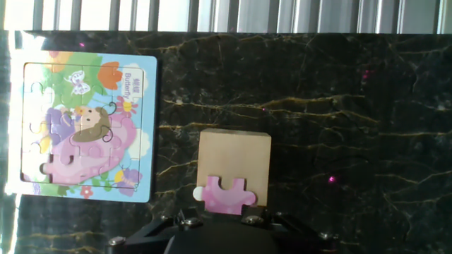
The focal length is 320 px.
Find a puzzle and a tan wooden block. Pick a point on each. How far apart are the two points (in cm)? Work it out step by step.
Puzzle: at (87, 137), depth ≈ 32.4 cm
Tan wooden block: at (234, 150), depth ≈ 26.3 cm
Offset across the image ≈ 14.8 cm
Depth offset = 32.4 - 26.3 = 6.1 cm
Straight-line distance = √(offset across the image² + depth offset²) = √(14.8² + 6.1²) = 16.0 cm
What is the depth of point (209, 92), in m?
0.323
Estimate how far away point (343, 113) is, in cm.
31.8
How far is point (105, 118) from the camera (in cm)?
32.3
